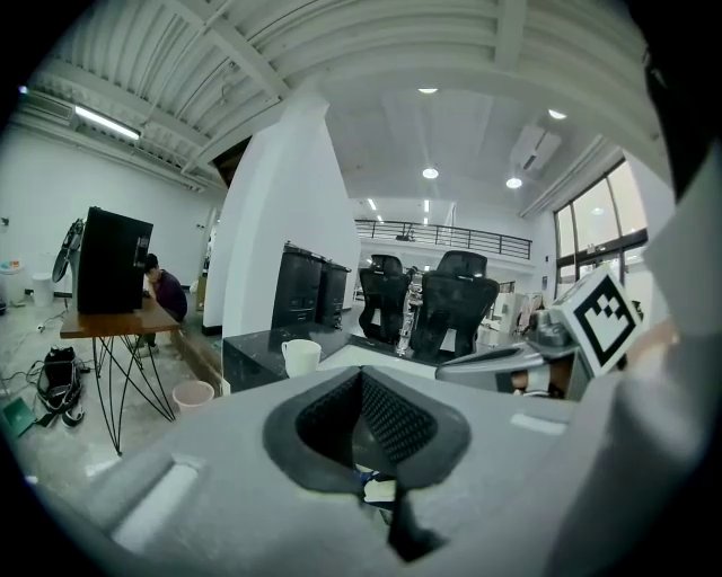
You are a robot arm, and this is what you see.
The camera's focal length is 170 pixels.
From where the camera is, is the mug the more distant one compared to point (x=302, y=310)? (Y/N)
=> N.
